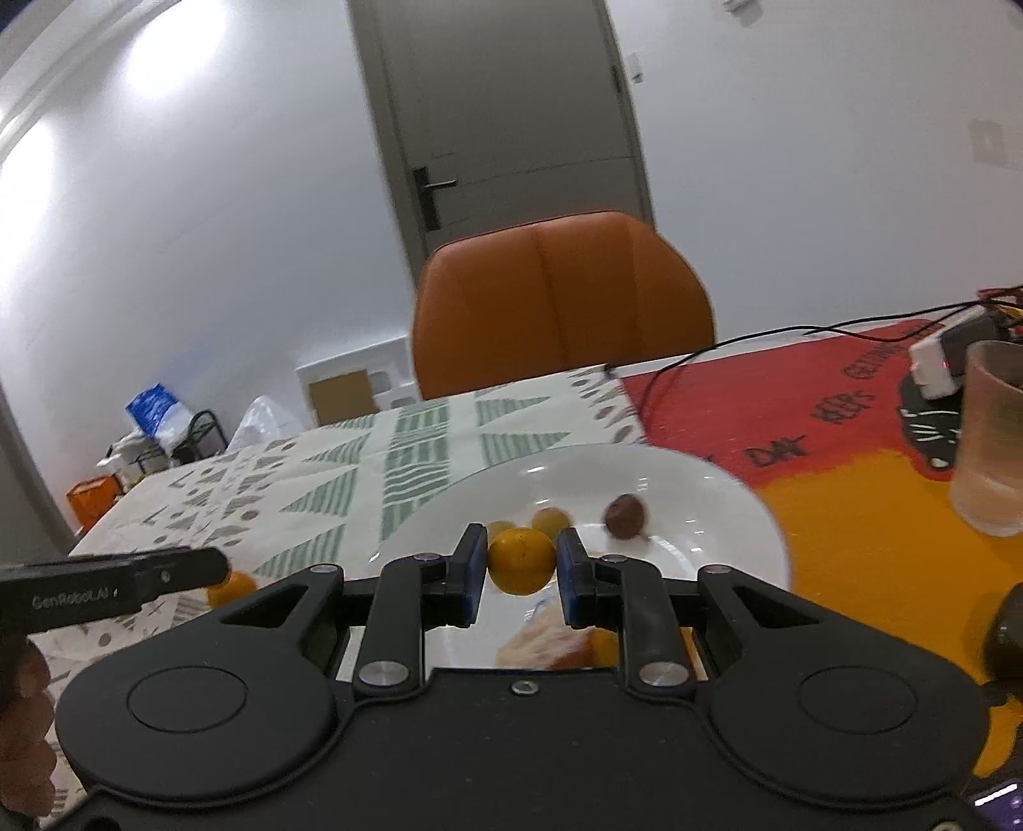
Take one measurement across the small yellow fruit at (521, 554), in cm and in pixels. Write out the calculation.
True span ≈ 1.9 cm
Edges: (521, 528), (521, 595)
Apparent span = 595 - 528 = 67 px
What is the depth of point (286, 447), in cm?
50.1
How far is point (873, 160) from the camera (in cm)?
50.2
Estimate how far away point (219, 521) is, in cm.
37.5
